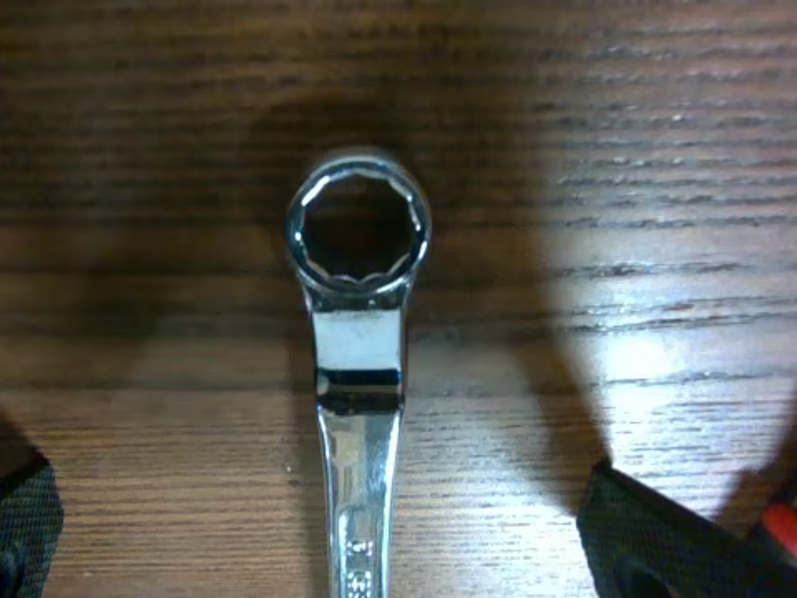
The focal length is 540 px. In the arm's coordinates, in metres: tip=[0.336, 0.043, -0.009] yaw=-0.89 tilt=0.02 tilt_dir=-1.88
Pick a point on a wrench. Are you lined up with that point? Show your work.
Wrench: at (354, 306)
Where the gripper would land: (317, 494)
Gap right in the picture ~ 0.005 m
Gap up in the picture ~ 0.040 m
Picture right, in the arm's axes = (cos(yaw), sin(yaw)) = (cos(-0.89), sin(-0.89)) = (0.629, -0.777)
Picture up, in the arm's axes = (-sin(yaw), cos(yaw)) = (0.777, 0.629)
Move = gap right * picture right + gap up * picture up = 0.005 * (0.629, -0.777) + 0.040 * (0.777, 0.629) = (0.034, 0.021) m
Goal = tip + move = (0.336, 0.043) + (0.034, 0.021) = (0.370, 0.064) m
Length of the move = sqrt(0.034**2 + 0.021**2) = 0.040 m
Lined up (within 0.02 m)? 0.040 >= 0.02, so no
